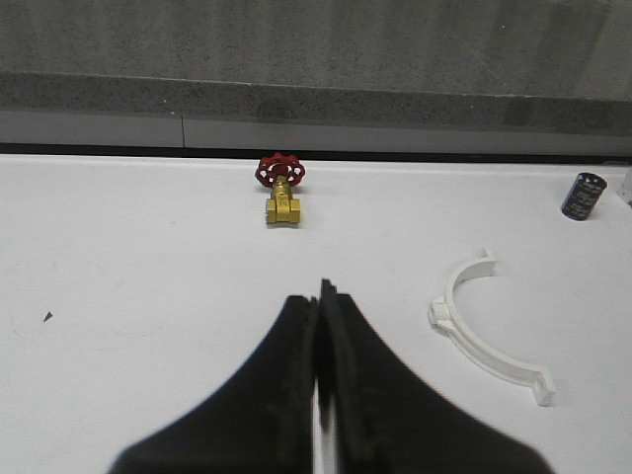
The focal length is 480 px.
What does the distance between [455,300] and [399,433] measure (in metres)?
0.39

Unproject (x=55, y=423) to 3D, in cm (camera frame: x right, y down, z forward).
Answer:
(-16.9, 13.5, 31.6)

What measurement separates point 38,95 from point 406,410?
54.0 centimetres

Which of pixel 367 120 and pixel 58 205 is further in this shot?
pixel 367 120

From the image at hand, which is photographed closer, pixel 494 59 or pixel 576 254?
pixel 576 254

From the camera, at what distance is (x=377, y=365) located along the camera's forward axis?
0.276 feet

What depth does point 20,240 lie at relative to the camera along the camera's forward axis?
439mm

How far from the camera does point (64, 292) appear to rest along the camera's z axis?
39.9 cm

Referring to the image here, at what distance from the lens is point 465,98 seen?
1.786 ft

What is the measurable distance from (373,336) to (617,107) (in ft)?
2.01

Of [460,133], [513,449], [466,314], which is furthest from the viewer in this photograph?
[460,133]

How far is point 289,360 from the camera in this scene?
0.285 feet

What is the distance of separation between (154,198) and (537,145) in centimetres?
47.0

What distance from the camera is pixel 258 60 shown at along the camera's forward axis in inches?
22.09

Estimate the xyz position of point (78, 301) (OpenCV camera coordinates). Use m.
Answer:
(-0.192, 0.070, 0.393)

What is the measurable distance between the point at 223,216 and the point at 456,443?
0.45 m

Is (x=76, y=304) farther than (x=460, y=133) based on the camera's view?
No

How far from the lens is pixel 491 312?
1.396 feet

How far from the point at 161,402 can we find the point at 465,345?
23.1 cm

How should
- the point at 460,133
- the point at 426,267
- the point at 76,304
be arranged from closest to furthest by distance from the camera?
the point at 76,304, the point at 426,267, the point at 460,133

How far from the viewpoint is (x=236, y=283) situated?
0.42m

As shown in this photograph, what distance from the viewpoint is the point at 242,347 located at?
37.4 centimetres

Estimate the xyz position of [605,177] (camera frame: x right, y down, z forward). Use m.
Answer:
(0.367, -0.048, 0.620)
